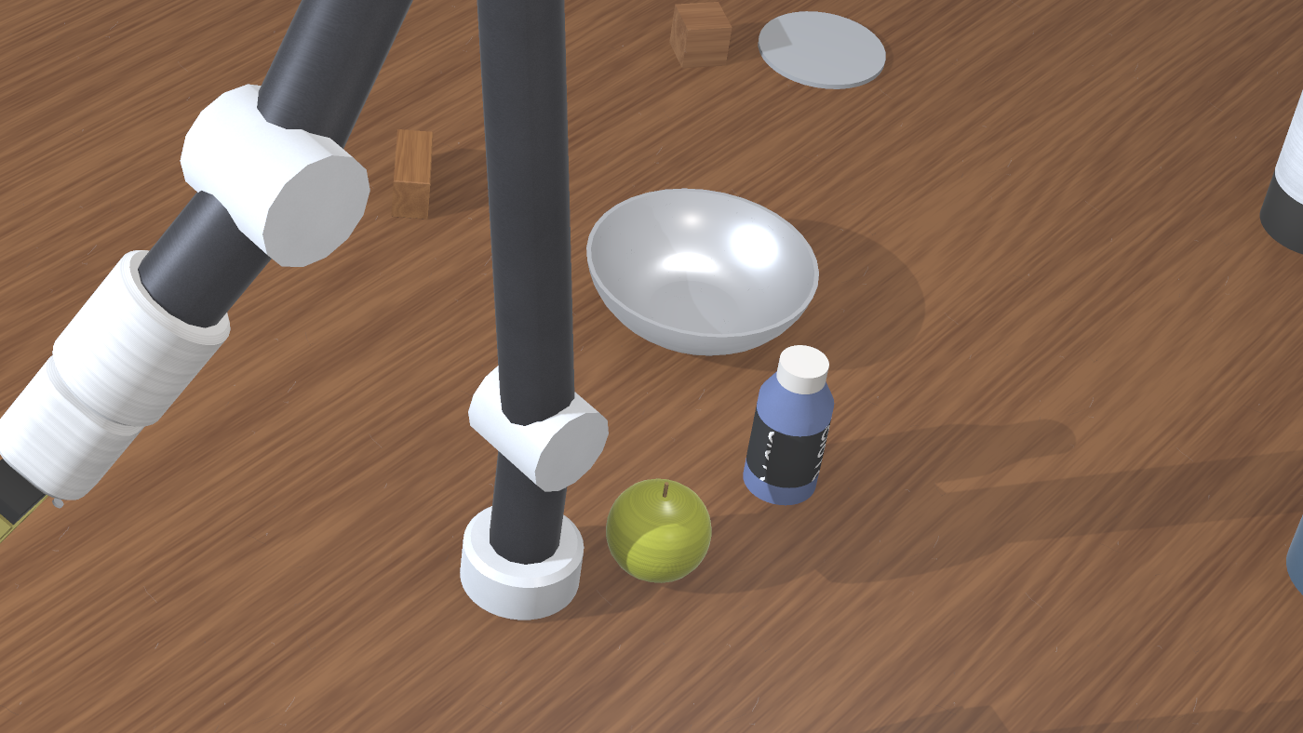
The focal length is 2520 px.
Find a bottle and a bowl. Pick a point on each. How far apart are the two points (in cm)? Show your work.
Bottle: pixel (790, 429), depth: about 152.0 cm
Bowl: pixel (701, 270), depth: about 171.8 cm
Gap in the image plane: about 11.5 cm
Depth gap = 171.8 - 152.0 = 19.8 cm
Distance = sqrt(gap in the image plane^2 + depth gap^2) = sqrt(11.5^2 + 19.8^2) = 22.9 cm
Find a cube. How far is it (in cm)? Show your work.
Location: (700, 34)
Edge pixels: (670, 36), (729, 33)
Size in pixels = sqrt((729 - 670)^2 + (36 - 33)^2) = 59 px
Actual size: about 4.7 cm
Depth = focal length * actual size / size in pixels = 2520 * 4.7 / 59 = 200.7 cm
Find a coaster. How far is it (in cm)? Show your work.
Location: (822, 50)
Edge pixels: (759, 39), (884, 60)
Size in pixels = sqrt((884 - 759)^2 + (60 - 39)^2) = 127 px
Actual size: about 9.7 cm
Depth = focal length * actual size / size in pixels = 2520 * 9.7 / 127 = 192.5 cm
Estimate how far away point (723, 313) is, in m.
1.689
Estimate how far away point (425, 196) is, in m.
1.719
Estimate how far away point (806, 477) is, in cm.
155.1
